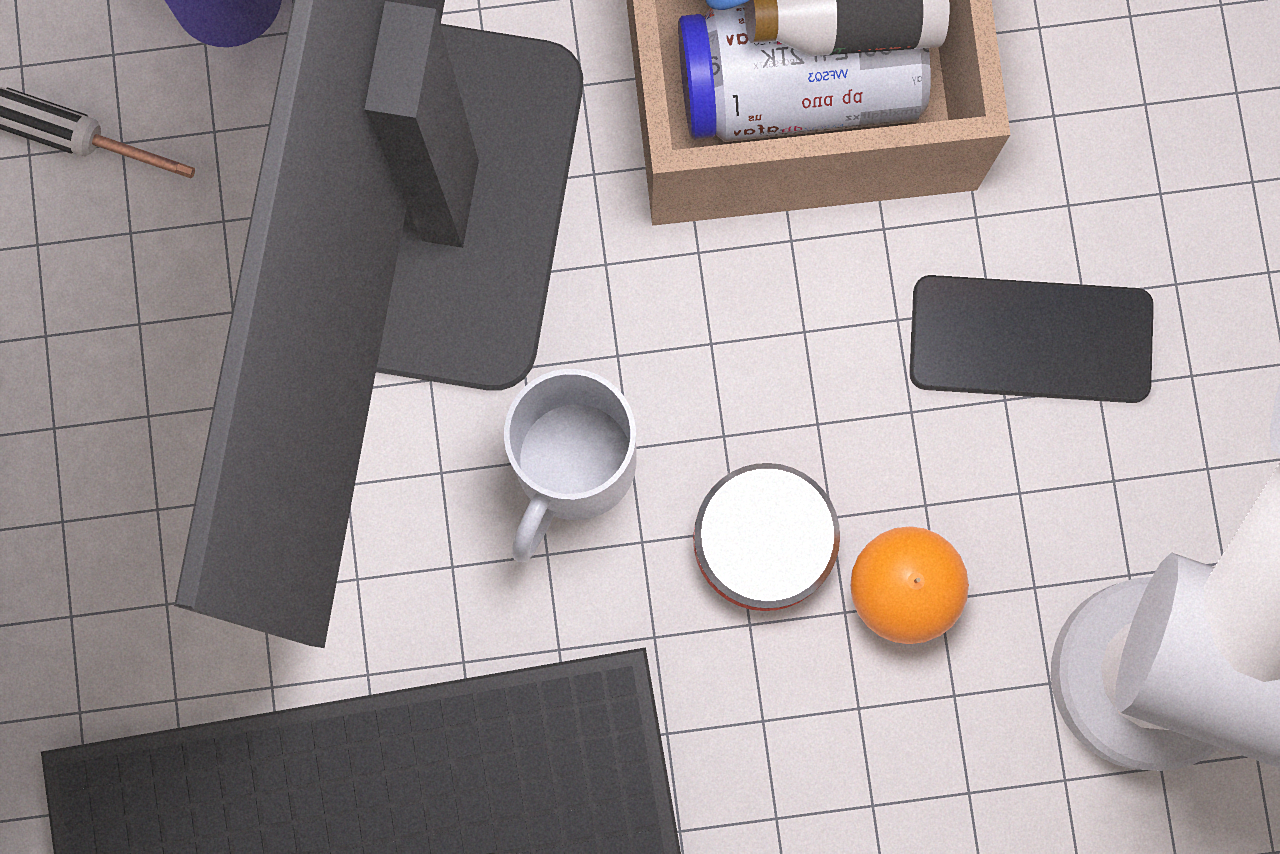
Width of the can greater than 0.2 metres?
no

